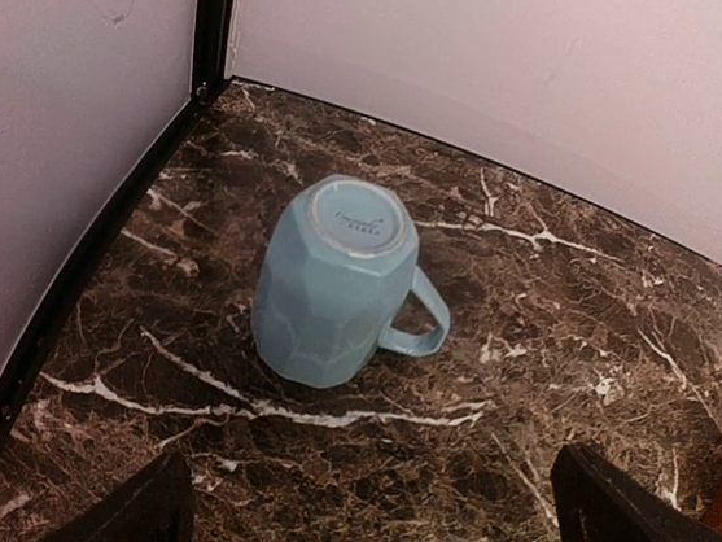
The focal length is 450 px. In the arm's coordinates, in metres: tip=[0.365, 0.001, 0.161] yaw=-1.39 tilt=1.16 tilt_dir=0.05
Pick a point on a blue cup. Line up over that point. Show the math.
Blue cup: at (340, 274)
Where the gripper would land: (290, 528)
Error right in the image ≈ 0.000 m
Error up in the image ≈ 0.096 m
Image right, in the arm's axes = (cos(yaw), sin(yaw)) = (cos(-1.39), sin(-1.39)) = (0.180, -0.984)
Image up, in the arm's axes = (-sin(yaw), cos(yaw)) = (0.984, 0.180)
Move = error right · image right + error up · image up = 0.000 · (0.180, -0.984) + 0.096 · (0.984, 0.180) = (0.094, 0.017) m
Goal = tip + move = (0.365, 0.001) + (0.094, 0.017) = (0.459, 0.018) m
Distance to move = √(0.094² + 0.017²) = 0.096 m
Lined up before moving (within 0.02 m)? 0.096 ≥ 0.02, so no
